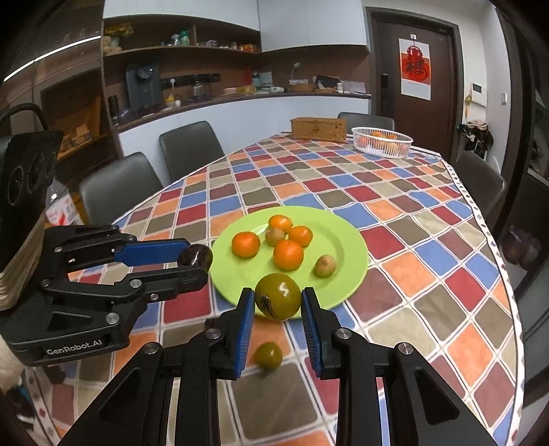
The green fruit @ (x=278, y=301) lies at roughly 0.113 m from the camera.
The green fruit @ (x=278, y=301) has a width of 0.026 m.
